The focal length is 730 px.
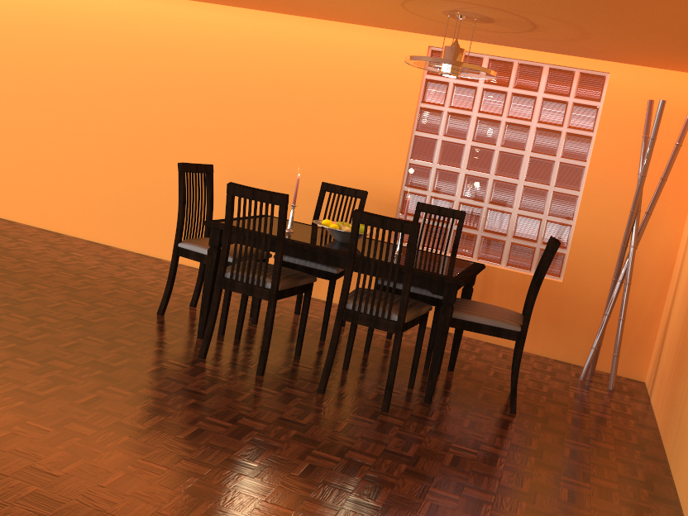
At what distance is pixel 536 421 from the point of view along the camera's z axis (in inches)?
129

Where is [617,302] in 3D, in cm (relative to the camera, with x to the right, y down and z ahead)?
(161, 26, 427)

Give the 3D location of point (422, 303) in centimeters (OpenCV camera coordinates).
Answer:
(35, 21, 331)

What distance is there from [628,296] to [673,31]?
63.4 inches

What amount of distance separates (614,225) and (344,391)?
204 centimetres

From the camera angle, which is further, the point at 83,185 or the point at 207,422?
the point at 83,185

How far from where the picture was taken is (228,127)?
4945 mm

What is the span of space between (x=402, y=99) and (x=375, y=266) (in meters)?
1.67

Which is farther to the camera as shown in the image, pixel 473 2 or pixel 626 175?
pixel 626 175

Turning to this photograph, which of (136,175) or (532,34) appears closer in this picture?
(532,34)

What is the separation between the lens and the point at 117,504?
79.2 inches

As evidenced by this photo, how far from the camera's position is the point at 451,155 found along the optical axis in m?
4.51

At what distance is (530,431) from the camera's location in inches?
123

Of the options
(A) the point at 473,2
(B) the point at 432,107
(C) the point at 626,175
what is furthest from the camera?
(B) the point at 432,107

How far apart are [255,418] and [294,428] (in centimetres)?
16

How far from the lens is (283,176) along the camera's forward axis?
191 inches

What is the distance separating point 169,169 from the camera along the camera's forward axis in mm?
5121

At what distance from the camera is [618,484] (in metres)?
2.73

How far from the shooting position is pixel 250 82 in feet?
16.0

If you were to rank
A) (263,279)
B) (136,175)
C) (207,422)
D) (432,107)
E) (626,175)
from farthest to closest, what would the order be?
(136,175)
(432,107)
(626,175)
(263,279)
(207,422)

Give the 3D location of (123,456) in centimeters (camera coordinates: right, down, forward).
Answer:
(-68, 61, 229)

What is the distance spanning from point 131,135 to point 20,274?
1.45m

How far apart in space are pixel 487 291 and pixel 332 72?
1.70m
